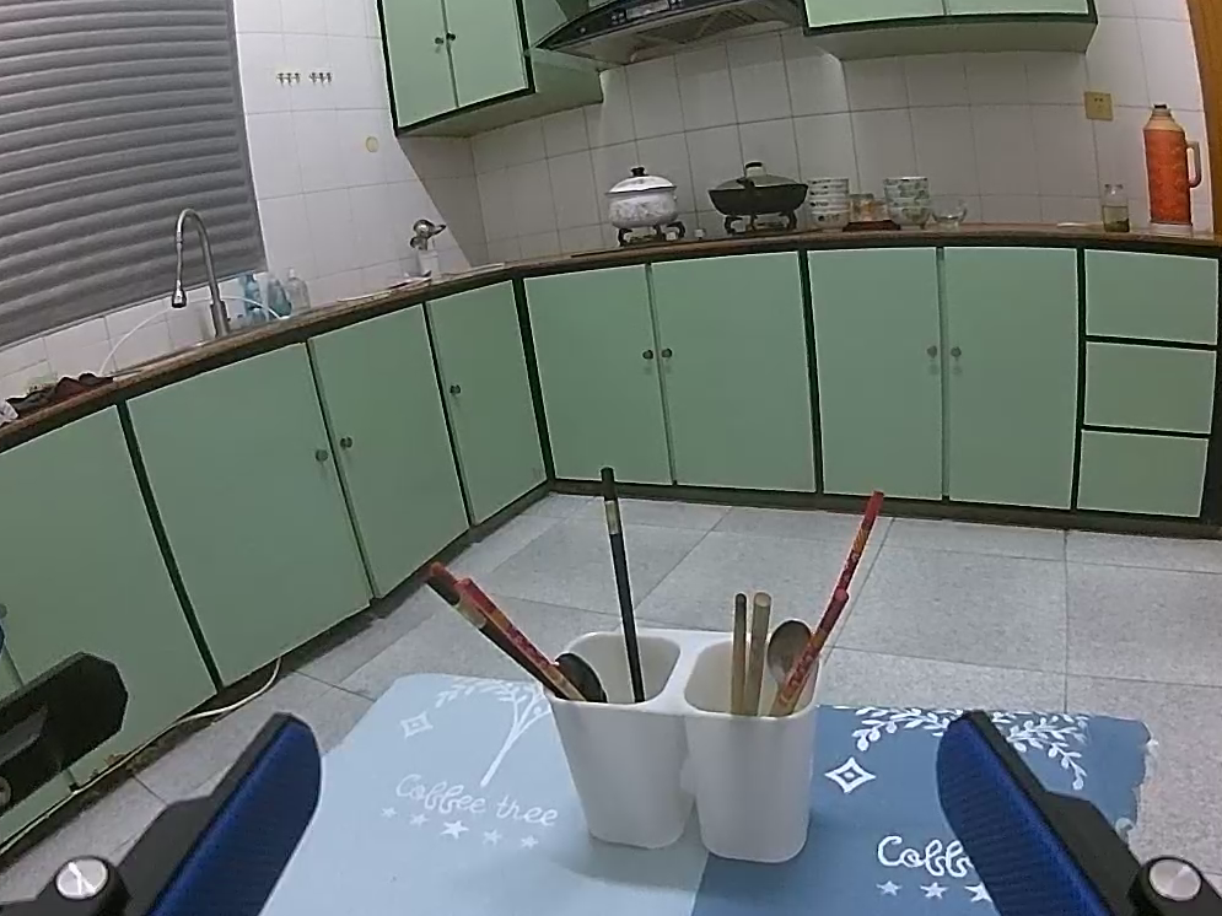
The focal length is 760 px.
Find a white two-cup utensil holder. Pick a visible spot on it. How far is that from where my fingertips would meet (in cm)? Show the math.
Where the fingertips would meet: pixel (637, 721), depth ≈ 12.9 cm
White two-cup utensil holder: pixel (644, 760), depth ≈ 40.9 cm
Forward = object depth - fingertip depth = 40.9 - 12.9 = 28.0 cm
Right of the fingertips ≈ 0.6 cm
Down from the fingertips ≈ 10.3 cm
Distance = sqrt(forward^2 + right^2 + down^2) = sqrt(28.0^2 + 0.6^2 + 10.3^2) = 29.8 cm
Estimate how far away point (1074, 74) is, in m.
1.703
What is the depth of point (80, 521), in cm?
120.1
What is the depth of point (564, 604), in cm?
184.9
